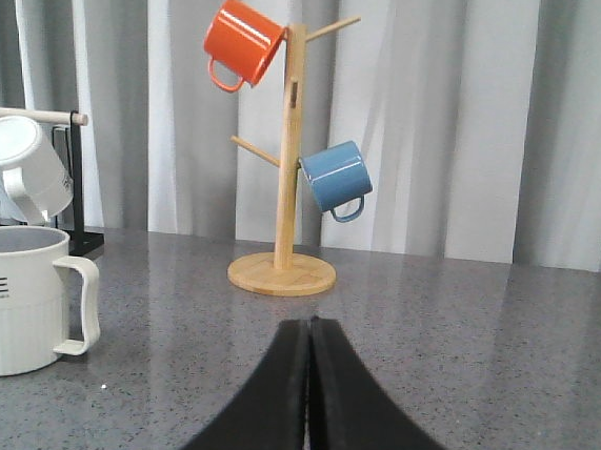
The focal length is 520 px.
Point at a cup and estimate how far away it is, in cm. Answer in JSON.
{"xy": [23, 264], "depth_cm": 37.3}
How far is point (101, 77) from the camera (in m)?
0.772
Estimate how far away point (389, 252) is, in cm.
77.9
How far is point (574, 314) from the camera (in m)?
0.583
